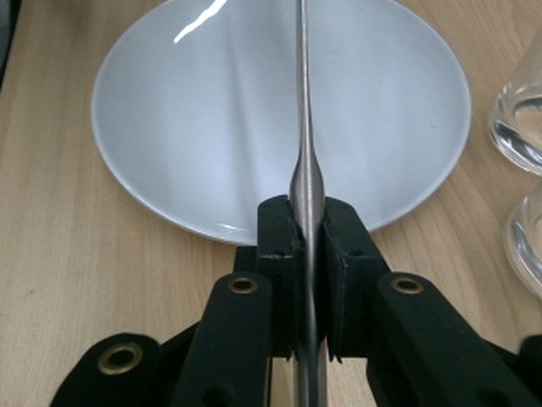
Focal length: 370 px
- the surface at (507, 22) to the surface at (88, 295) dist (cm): 32
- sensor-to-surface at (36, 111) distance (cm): 22
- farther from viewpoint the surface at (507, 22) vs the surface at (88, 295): surface at (507, 22)
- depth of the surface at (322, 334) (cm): 9
